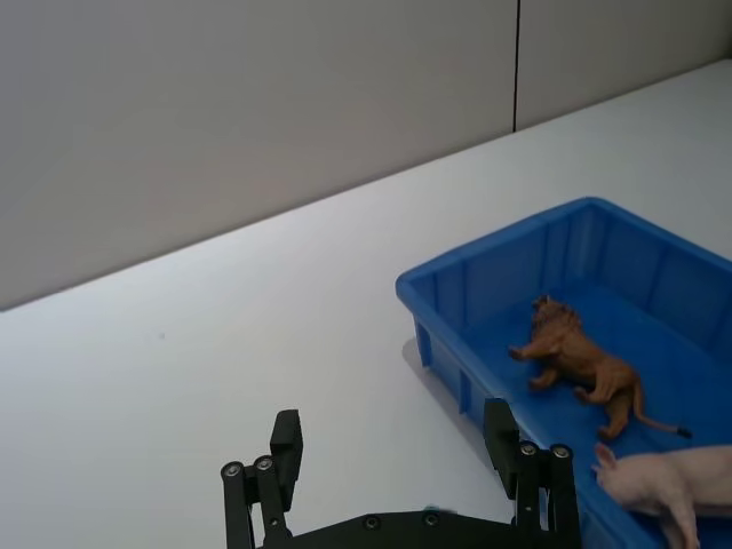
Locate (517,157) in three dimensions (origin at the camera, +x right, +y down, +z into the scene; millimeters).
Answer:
(188, -139, 565)

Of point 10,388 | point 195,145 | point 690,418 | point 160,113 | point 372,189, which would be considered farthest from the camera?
point 372,189

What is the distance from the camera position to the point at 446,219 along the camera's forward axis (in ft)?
1.557

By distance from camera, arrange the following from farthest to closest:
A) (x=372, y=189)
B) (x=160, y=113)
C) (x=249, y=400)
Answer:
(x=372, y=189) → (x=160, y=113) → (x=249, y=400)

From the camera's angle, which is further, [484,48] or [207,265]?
[484,48]

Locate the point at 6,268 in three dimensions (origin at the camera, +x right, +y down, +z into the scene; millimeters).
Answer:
(-353, 0, 435)

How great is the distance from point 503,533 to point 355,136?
476 millimetres

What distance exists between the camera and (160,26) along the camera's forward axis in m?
0.398

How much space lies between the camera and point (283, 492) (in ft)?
0.496

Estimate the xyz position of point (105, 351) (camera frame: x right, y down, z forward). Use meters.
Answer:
(-0.222, 0.071, 0.379)

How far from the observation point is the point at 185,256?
0.478 metres

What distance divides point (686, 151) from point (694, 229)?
16.8cm

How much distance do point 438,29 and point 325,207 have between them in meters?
0.243

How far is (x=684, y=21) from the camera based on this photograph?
2.174ft

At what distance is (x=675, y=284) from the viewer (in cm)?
29.5

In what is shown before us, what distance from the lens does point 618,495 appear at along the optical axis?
213mm

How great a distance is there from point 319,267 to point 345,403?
15.9 cm

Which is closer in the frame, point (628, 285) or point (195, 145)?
point (628, 285)

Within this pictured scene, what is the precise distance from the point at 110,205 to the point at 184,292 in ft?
0.403

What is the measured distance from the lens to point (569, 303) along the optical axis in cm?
35.1

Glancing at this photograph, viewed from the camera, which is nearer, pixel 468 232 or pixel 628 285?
pixel 628 285

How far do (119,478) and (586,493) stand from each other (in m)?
0.274

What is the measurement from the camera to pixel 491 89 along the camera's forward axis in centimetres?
58.7
